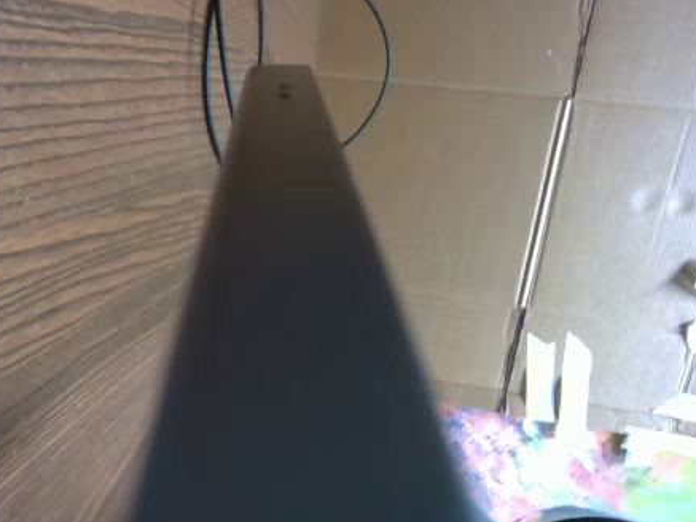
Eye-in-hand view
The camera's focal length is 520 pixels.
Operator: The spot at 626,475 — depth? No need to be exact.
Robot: 43in.
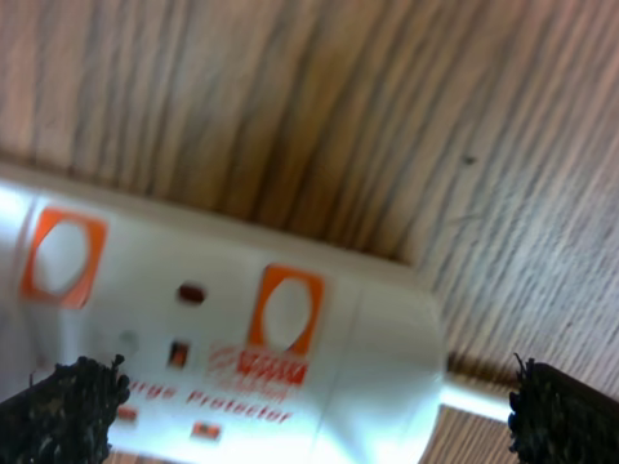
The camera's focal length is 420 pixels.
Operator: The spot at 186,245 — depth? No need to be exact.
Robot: 4in.
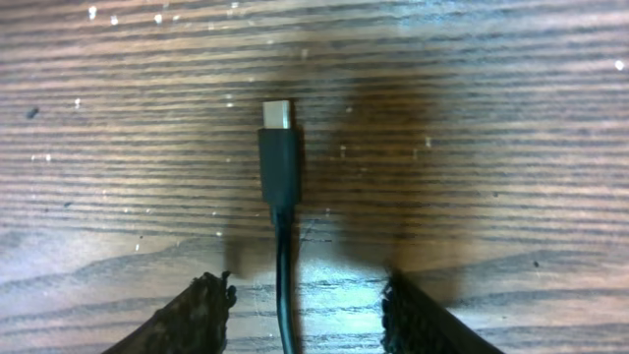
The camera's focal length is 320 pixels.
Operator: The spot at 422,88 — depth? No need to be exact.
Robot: 3in.
